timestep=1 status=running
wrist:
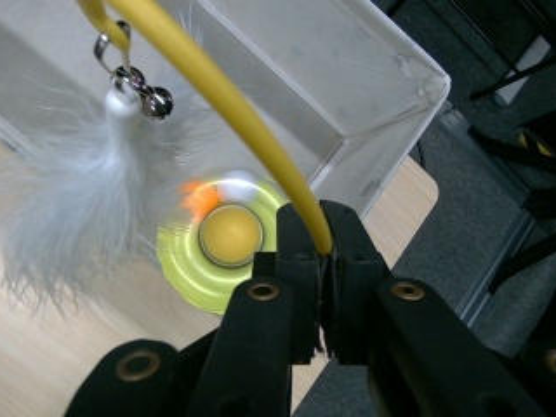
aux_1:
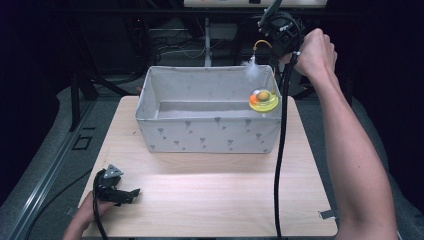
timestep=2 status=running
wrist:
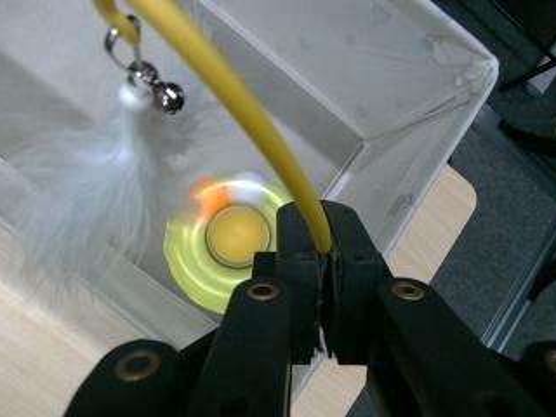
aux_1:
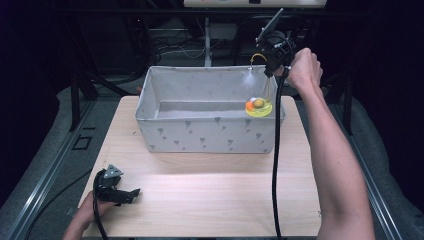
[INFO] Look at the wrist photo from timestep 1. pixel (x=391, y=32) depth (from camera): 33 centimetres
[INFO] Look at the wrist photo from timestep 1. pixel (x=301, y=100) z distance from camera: 50 centimetres
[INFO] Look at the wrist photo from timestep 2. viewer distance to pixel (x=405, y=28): 29 centimetres
